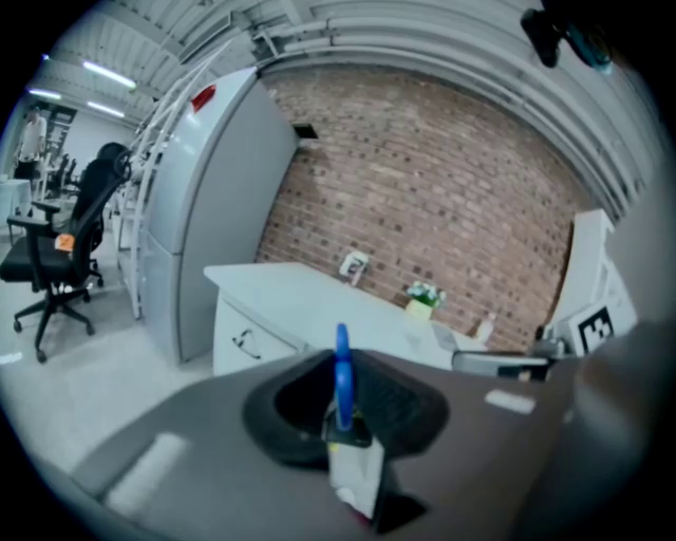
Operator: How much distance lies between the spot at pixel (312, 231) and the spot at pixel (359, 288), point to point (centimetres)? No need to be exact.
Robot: 43cm.
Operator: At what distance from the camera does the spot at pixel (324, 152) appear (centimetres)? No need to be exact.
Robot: 86cm.
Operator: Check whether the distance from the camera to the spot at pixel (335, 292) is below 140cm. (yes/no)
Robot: Yes.
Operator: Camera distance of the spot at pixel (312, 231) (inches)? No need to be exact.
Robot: 36in.
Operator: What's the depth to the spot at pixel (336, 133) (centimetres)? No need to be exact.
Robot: 83cm.
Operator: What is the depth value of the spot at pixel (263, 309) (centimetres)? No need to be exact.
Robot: 34cm.
